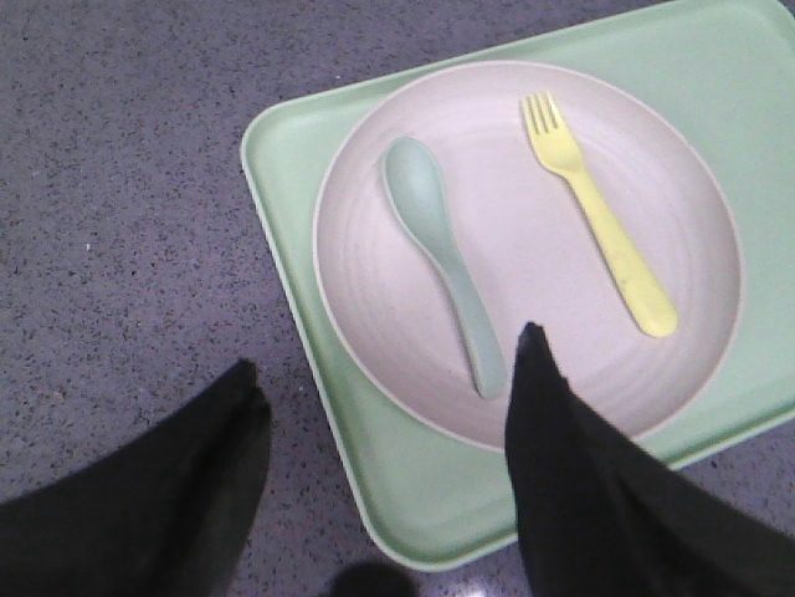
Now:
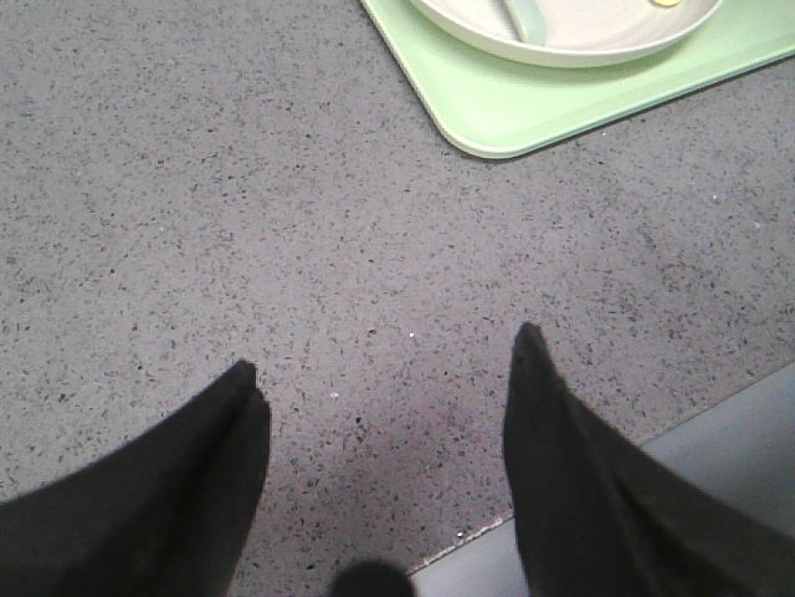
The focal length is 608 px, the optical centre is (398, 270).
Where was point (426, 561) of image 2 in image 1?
out of view
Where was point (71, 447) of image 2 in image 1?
out of view
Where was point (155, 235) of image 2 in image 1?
out of view
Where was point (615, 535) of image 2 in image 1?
on the gripper
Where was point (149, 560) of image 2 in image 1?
on the gripper
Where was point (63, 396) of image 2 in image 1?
out of view
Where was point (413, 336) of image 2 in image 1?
out of view
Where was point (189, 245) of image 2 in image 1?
out of view
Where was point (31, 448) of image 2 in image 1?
out of view
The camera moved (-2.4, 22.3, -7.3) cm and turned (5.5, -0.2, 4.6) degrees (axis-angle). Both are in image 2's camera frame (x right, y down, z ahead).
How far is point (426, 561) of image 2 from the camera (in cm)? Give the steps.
Same point in image 1: out of view, so can't triangulate
Depth by eye: about 24.5 cm
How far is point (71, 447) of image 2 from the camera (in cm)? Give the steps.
Same point in image 1: out of view, so can't triangulate
Depth by eye: about 26.1 cm
